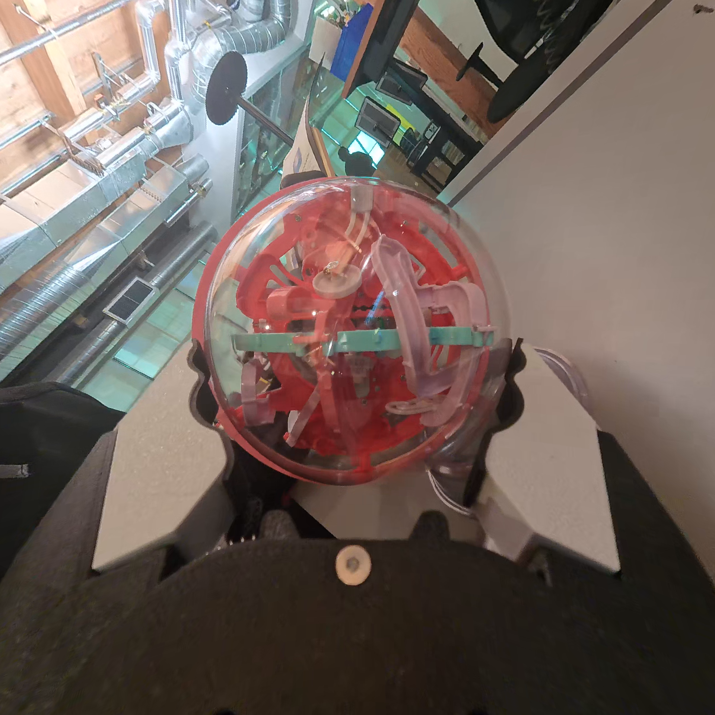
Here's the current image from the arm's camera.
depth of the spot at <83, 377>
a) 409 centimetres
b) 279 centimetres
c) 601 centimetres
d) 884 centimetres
a
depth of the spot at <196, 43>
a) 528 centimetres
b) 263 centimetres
b
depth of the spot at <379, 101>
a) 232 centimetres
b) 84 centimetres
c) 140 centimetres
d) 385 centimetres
d
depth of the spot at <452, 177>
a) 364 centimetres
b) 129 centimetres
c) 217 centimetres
c
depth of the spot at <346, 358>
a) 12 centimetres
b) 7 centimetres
a
